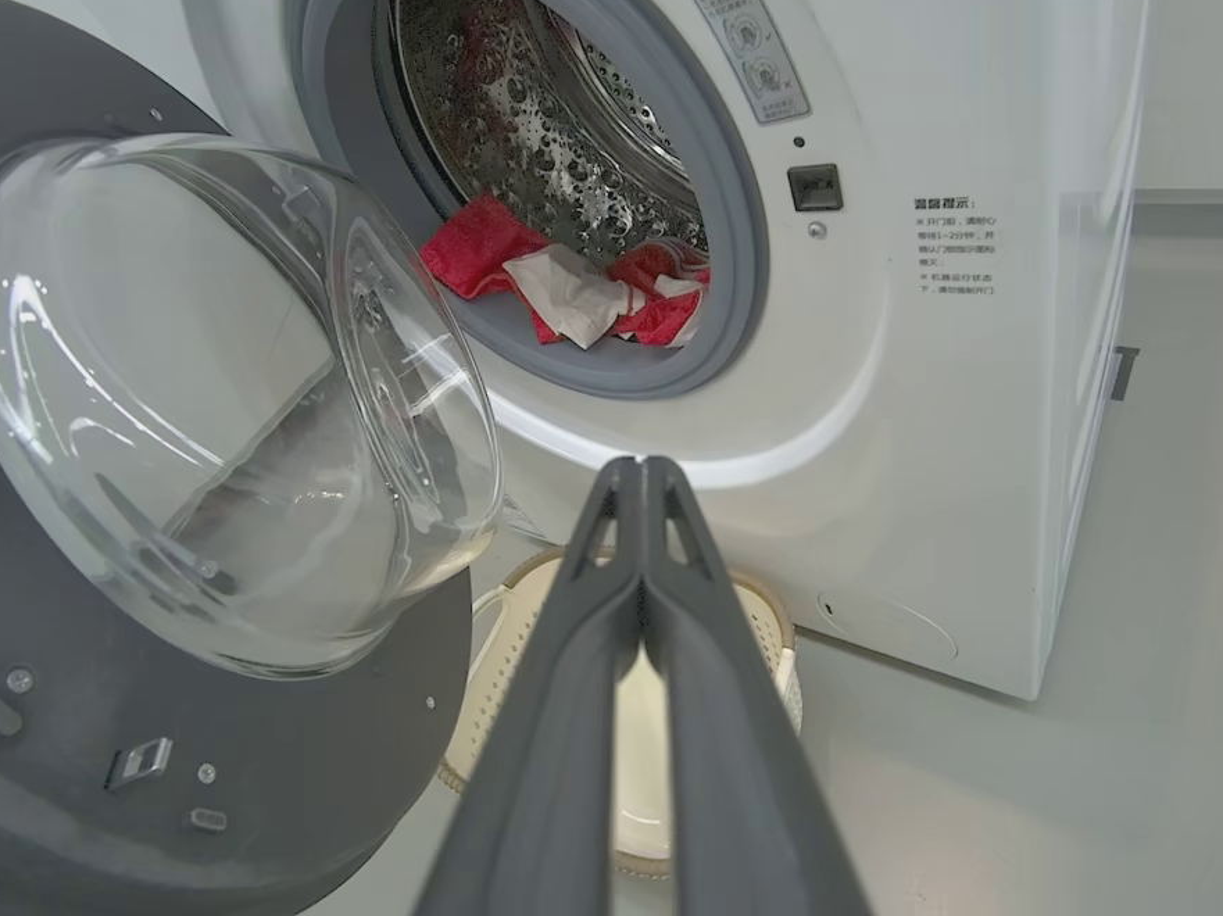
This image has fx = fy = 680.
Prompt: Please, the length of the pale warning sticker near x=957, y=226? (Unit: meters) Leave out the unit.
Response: 0.038

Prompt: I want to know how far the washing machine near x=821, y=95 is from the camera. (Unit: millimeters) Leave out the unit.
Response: 244

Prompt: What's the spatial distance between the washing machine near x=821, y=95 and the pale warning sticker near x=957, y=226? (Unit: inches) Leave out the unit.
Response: 2.7

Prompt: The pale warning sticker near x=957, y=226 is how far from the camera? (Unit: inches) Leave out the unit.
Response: 9.5

